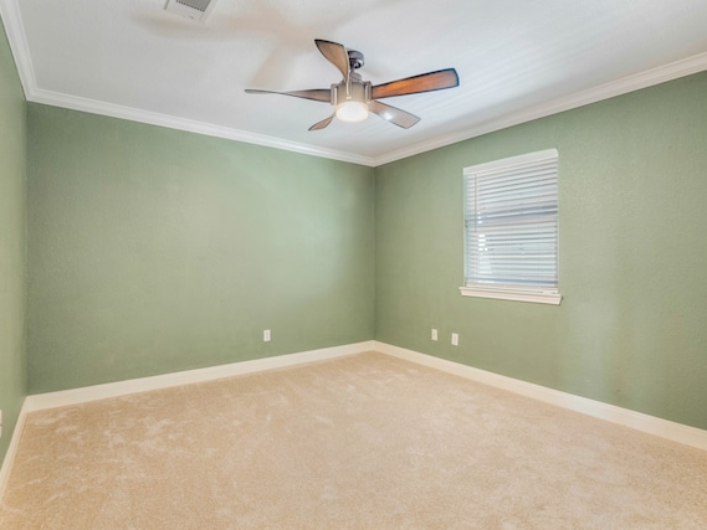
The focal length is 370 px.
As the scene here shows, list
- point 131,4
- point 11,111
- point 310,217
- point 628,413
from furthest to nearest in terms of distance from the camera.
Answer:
point 310,217 > point 628,413 > point 11,111 > point 131,4

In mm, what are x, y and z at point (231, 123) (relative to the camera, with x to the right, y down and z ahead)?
(-1174, -1363, 3576)

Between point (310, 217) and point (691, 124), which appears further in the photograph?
point (310, 217)

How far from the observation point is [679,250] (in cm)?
256

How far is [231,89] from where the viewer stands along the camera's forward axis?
285 cm

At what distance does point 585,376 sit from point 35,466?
3.77 metres

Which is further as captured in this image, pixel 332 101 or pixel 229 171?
pixel 229 171

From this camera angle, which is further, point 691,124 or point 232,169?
point 232,169

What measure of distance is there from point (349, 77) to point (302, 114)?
1267 mm

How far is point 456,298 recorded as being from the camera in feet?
12.9

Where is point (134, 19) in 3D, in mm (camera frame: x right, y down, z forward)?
(-1193, -1341, 2015)

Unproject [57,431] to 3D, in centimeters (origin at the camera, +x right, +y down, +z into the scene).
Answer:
(-204, 115, 254)

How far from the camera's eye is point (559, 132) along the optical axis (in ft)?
10.3

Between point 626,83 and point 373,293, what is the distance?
326 cm

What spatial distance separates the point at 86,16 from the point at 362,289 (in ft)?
12.0

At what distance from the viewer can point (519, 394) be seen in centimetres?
336

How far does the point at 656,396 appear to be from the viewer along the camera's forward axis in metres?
2.64

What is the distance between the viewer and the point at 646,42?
7.44 ft

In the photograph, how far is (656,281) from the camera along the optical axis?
2645 mm

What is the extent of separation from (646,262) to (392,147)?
8.87 feet

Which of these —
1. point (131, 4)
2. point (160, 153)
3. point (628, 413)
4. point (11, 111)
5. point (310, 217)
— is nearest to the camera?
point (131, 4)

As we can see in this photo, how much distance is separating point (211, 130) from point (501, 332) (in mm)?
3398

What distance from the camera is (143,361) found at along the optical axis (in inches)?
131
